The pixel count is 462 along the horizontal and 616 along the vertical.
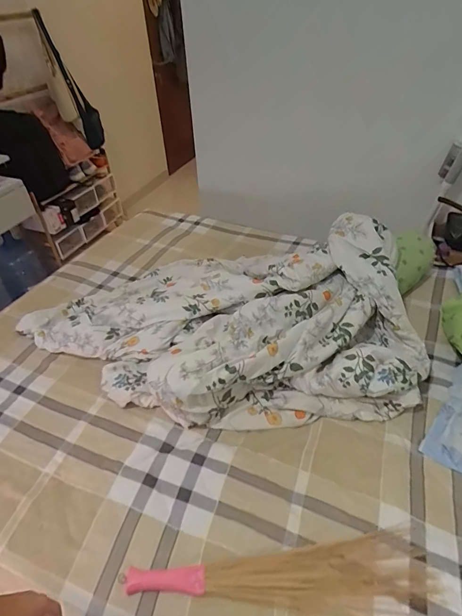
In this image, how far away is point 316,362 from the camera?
40.81 inches

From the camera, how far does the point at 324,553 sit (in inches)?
30.78

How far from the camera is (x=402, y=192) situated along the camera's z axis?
199.9cm

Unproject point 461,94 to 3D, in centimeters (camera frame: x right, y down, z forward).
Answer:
(94.4, -87.4, 152.3)

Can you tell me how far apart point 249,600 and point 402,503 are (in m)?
0.400

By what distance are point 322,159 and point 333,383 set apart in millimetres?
1316

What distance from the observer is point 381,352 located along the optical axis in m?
0.997

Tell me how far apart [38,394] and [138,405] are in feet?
1.051

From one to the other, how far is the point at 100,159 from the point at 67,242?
1.860 ft

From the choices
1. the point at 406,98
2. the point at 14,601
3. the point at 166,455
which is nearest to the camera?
the point at 14,601

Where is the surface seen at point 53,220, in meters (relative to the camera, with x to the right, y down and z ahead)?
(-1.026, -0.504, 2.148)

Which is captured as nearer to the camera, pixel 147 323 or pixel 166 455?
pixel 166 455

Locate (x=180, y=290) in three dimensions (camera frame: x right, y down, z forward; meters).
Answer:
(-0.173, -0.061, 1.286)

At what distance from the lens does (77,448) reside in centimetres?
98.8

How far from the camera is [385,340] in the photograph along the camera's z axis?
1.154 meters

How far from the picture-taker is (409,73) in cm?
142.9

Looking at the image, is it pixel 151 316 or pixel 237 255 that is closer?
pixel 151 316

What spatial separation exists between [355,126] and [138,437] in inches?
61.40

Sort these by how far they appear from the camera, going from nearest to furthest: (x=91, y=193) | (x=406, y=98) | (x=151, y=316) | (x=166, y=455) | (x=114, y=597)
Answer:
(x=114, y=597) → (x=166, y=455) → (x=151, y=316) → (x=406, y=98) → (x=91, y=193)

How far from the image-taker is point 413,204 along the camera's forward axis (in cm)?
205.6

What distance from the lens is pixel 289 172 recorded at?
2.050m

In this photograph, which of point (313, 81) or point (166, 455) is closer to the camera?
point (166, 455)

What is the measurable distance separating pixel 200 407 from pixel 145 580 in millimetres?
373
